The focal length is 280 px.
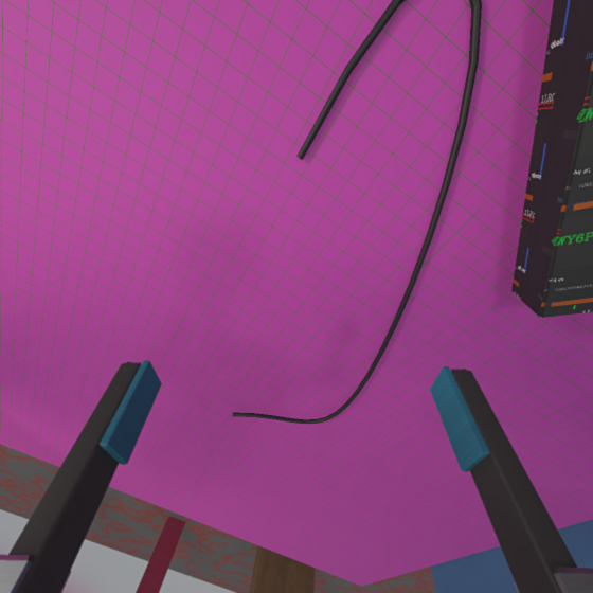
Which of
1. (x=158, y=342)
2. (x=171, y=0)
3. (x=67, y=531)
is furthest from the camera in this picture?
(x=158, y=342)

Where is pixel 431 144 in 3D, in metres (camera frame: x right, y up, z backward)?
(0.068, 0.077, -0.142)

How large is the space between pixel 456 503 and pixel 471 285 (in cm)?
27.9

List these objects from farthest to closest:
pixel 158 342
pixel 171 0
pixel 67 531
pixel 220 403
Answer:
pixel 220 403 > pixel 158 342 > pixel 171 0 > pixel 67 531

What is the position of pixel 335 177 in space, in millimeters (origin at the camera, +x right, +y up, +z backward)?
(21, 66, -155)

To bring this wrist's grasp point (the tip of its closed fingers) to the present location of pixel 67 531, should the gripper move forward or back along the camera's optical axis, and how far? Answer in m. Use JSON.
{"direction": "back", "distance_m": 0.037}

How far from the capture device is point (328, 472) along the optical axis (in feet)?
1.016

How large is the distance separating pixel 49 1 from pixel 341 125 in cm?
14.8

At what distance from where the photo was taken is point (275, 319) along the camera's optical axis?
21.0 cm

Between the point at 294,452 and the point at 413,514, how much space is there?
0.567 ft

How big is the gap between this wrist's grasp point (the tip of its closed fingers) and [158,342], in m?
0.178

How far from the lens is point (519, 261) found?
16.3cm

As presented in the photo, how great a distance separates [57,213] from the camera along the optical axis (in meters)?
0.187

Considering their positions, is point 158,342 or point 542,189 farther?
point 158,342

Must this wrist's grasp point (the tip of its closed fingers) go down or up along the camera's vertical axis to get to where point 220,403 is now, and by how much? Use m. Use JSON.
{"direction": "down", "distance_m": 0.075}

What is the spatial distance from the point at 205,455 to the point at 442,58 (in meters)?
0.390

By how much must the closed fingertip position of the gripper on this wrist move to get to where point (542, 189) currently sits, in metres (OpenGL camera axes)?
(0.118, 0.081, -0.030)

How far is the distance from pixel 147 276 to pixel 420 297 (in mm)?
193

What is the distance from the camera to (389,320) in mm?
198

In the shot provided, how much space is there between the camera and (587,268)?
13.5cm

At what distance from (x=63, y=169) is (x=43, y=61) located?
5.3cm

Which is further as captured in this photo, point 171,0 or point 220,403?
point 220,403

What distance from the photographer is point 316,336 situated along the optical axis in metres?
0.214

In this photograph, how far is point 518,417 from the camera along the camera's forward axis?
0.232 m

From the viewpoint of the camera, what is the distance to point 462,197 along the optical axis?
152 millimetres

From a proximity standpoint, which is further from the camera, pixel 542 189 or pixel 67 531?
pixel 542 189

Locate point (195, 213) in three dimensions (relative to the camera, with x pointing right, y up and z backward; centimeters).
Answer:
(-6.3, 5.2, -17.5)
